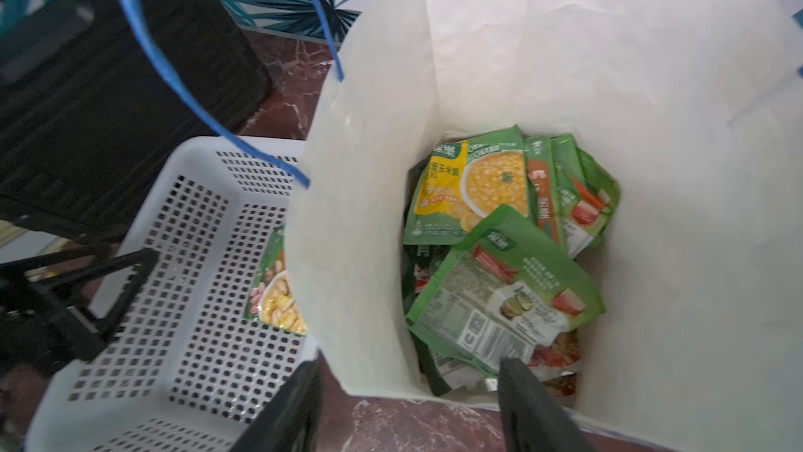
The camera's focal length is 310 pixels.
<question>Compute the distance along the gripper's forward axis from the finger tips to the green packet seen at (507, 293). Answer in mm.</question>
<answer>147 millimeters</answer>
<question>Does reaching the green packet seen at (507, 293) mean moving the hand left or right?</question>
<answer>right</answer>
